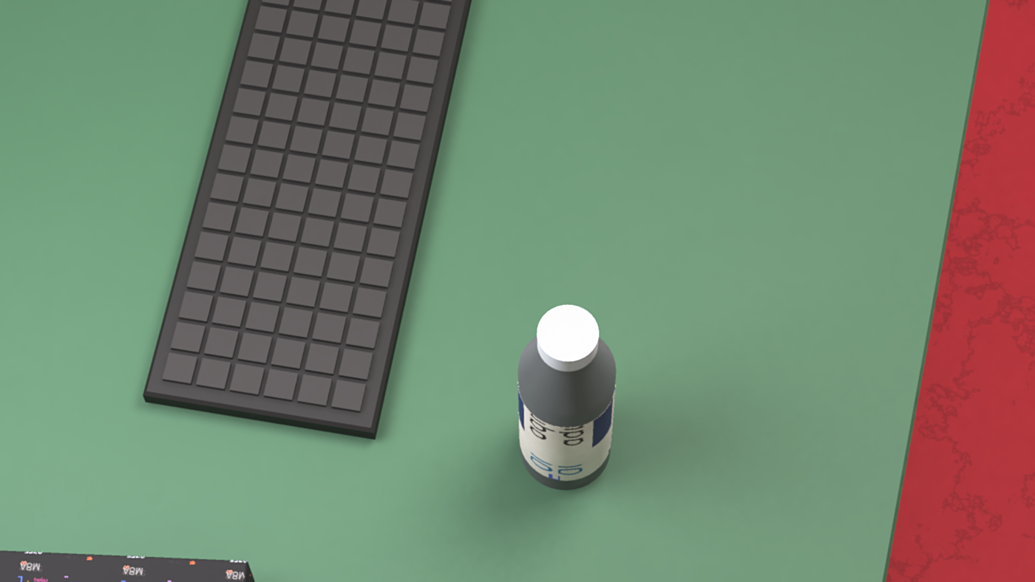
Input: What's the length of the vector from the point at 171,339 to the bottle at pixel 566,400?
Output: Approximately 0.25 metres
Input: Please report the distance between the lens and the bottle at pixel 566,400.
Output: Approximately 1.17 metres
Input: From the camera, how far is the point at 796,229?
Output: Approximately 1.34 metres
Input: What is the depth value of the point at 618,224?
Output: Approximately 1.34 metres
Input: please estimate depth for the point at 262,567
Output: Approximately 1.25 metres
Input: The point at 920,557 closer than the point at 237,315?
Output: No
